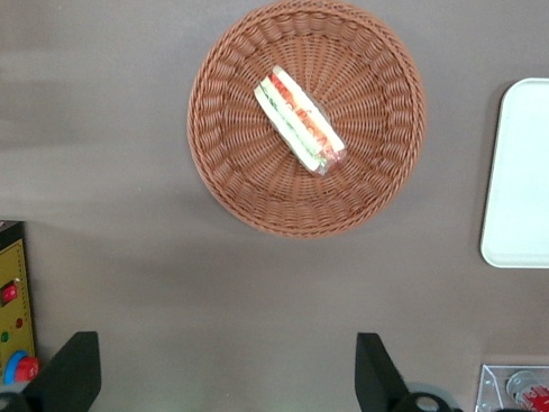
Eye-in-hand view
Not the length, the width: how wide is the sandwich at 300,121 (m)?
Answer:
0.051 m
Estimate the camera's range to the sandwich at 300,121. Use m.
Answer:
0.493 m
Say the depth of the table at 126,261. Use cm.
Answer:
64.0 cm
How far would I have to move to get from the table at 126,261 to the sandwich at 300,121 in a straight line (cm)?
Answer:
33.6 cm
